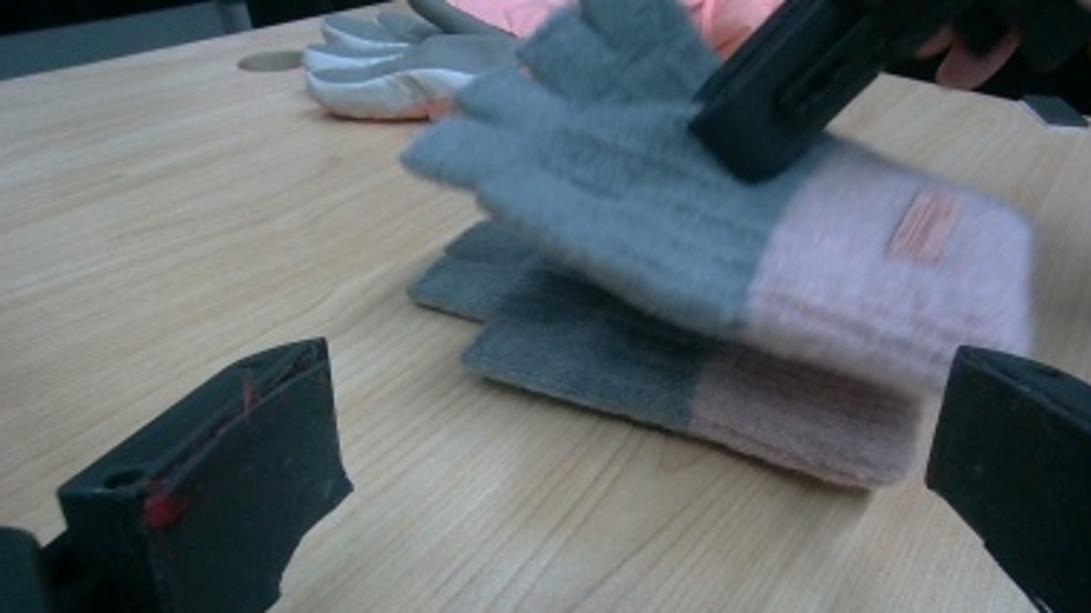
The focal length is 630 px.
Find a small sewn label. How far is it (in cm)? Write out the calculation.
Position in the image: (925, 228)
Endpoints: (904, 216), (949, 236)
Apparent size = √((949 − 904)² + (236 − 216)²) = 49 px
Real size ≈ 1.0 cm
Depth = focal length × real size ÷ apparent size = 630 × 1.0 ÷ 49 = 12.9 cm
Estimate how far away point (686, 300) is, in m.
0.14
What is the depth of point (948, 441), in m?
0.09
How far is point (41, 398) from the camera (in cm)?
17.5
